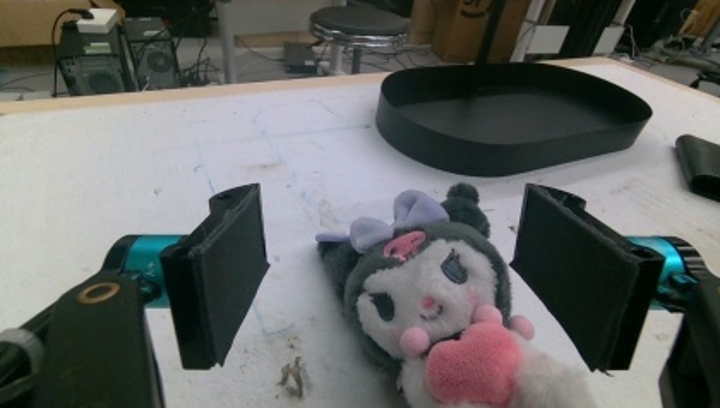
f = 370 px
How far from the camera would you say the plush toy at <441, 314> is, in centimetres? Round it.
13 centimetres.
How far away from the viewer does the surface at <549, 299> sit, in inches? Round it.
4 inches from the camera.
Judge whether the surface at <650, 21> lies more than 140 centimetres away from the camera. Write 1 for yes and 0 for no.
1
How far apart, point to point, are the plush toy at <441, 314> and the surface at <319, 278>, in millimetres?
About 81 millimetres, straight-line.
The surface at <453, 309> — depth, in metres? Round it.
Roughly 0.13 metres.
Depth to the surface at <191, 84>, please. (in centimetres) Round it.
Approximately 173 centimetres.
